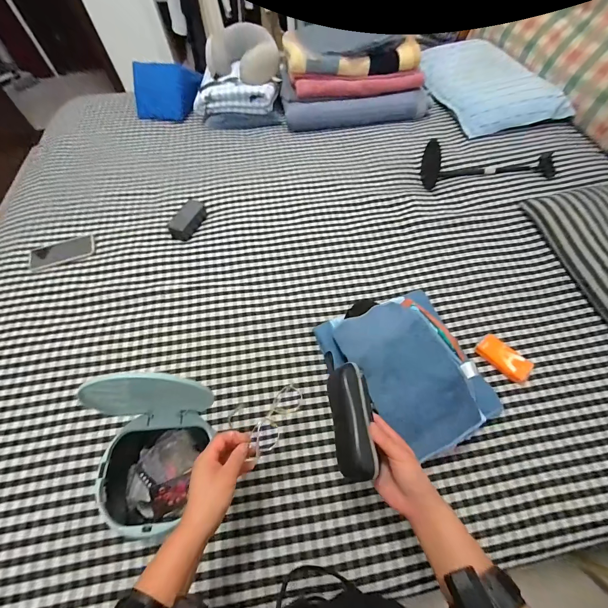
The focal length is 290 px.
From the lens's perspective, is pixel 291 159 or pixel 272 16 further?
pixel 272 16

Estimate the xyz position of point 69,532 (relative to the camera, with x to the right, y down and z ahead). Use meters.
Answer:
(-0.409, 0.399, 0.509)

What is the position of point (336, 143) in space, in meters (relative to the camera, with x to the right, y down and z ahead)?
(0.125, -0.612, 1.113)

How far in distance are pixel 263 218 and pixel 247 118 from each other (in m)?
0.541

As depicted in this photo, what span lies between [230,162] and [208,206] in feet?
0.900

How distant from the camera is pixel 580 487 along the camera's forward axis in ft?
1.816

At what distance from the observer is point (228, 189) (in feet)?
3.208

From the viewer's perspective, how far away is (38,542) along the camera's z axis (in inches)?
19.71

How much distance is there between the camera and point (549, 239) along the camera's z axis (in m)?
0.836

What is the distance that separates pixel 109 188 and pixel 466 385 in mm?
1176

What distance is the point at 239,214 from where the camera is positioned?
913 millimetres

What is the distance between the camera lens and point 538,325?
2.466ft

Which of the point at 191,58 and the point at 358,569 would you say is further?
the point at 191,58

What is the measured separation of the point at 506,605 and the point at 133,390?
582 mm

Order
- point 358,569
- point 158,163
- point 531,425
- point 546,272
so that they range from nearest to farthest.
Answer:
point 358,569 → point 531,425 → point 546,272 → point 158,163

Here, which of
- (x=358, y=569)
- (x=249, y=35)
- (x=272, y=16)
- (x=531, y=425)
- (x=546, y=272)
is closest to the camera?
(x=358, y=569)

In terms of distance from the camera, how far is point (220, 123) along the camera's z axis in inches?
45.87

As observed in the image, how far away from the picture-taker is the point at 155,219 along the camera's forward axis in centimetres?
90.0

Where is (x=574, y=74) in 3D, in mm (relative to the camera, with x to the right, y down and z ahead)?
(994, -841, 1069)

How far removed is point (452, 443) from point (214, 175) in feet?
3.427

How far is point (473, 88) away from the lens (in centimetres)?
115.3

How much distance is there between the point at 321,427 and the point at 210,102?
1200 mm

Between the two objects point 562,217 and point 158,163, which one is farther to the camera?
point 158,163
